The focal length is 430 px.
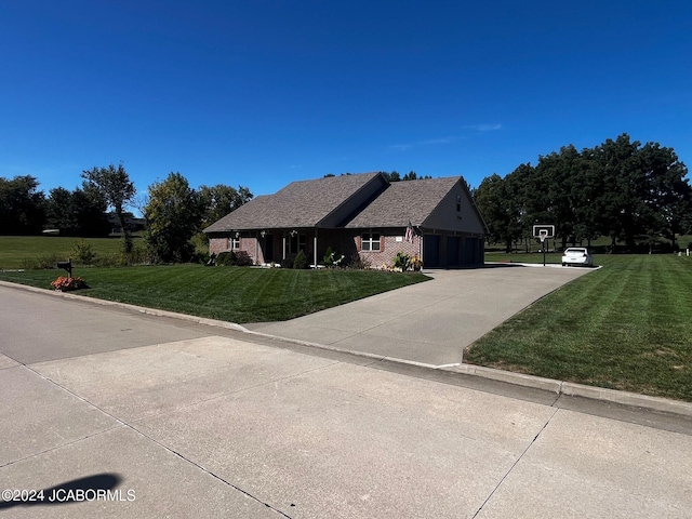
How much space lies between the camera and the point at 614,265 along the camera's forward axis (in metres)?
32.8

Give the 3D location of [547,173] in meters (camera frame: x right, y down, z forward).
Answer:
(30.01, -12.79, 64.06)

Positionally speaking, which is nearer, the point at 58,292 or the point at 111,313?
the point at 111,313

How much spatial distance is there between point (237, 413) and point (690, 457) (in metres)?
4.29

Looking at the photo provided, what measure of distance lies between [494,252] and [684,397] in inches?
2722

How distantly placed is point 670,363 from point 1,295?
20.6 metres

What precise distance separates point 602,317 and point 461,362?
17.1ft

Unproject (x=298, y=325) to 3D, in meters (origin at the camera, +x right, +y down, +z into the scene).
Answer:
(-1.10, 1.56, 10.09)

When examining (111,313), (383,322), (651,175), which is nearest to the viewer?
(383,322)

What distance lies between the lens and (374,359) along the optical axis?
287 inches

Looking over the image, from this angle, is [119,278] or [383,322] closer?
[383,322]

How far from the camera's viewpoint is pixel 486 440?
4070 millimetres

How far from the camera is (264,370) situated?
6.39m

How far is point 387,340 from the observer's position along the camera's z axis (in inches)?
339

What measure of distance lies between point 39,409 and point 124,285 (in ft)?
47.2

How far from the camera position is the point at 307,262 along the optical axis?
91.2 feet

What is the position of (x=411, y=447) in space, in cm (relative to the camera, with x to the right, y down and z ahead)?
(59, 170, 390)

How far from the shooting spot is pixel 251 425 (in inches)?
170

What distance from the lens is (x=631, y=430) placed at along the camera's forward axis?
4383 millimetres

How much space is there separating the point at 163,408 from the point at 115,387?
1.16 m

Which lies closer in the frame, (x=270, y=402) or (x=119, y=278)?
(x=270, y=402)

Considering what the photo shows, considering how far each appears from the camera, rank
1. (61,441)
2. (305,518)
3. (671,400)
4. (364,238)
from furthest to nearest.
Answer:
(364,238)
(671,400)
(61,441)
(305,518)

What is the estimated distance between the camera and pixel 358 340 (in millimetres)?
8633
